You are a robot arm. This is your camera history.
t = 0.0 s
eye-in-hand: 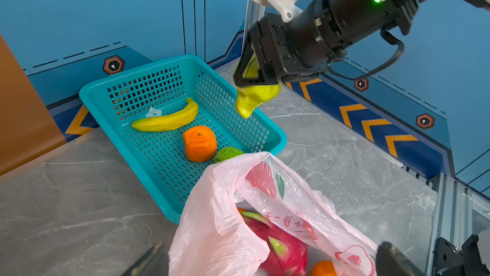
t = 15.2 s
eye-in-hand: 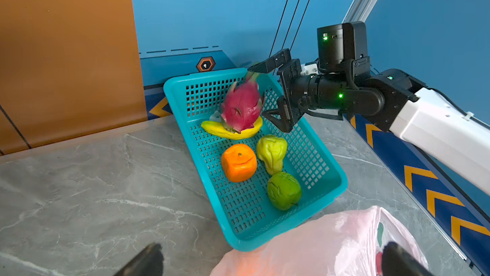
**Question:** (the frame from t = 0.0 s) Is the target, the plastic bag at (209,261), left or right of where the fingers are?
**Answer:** Left.

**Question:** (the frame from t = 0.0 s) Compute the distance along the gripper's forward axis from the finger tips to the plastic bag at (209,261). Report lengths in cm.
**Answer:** About 10.7 centimetres.

